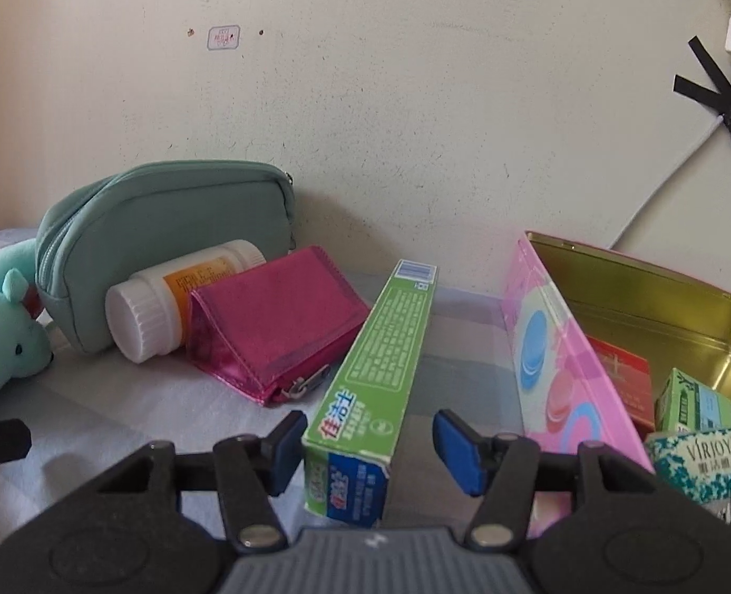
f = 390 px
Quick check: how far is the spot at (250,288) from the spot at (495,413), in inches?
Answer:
5.7
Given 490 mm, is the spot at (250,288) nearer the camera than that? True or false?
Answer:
True.
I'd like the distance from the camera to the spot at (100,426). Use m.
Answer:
0.149
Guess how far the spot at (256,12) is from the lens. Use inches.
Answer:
10.6
